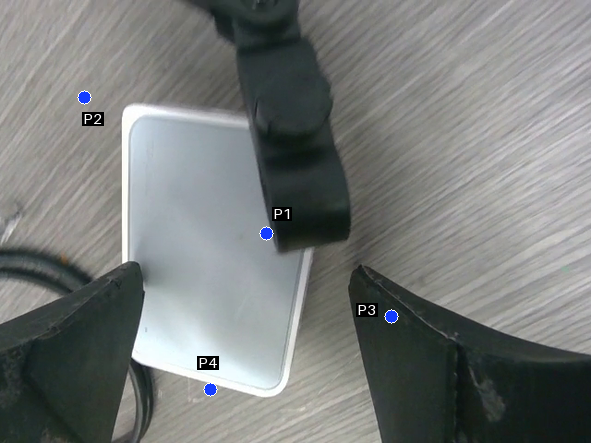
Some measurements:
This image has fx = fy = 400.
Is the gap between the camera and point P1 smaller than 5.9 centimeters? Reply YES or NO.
NO.
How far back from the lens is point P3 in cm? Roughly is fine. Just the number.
11
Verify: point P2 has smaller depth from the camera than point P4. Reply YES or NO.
YES.
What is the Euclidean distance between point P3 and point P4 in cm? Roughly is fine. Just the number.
11
